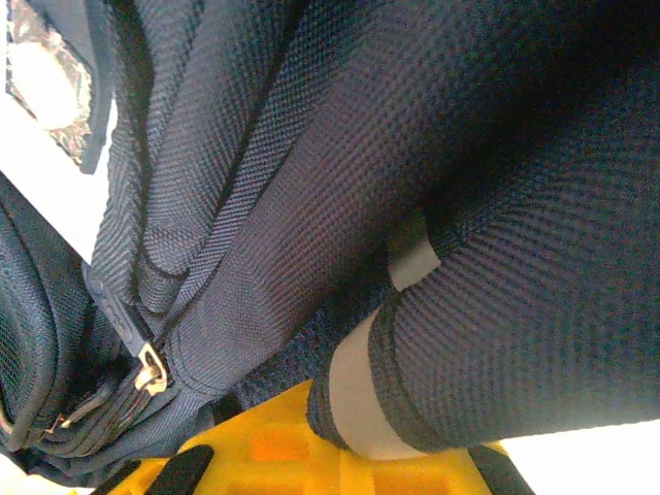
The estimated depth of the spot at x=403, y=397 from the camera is five centimetres.
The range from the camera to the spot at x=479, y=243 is six centimetres.
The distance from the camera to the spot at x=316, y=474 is six centimetres.
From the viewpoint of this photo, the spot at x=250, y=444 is seven centimetres away.
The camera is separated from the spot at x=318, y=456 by six centimetres.
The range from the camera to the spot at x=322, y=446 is six centimetres.
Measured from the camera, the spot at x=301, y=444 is seven centimetres away.
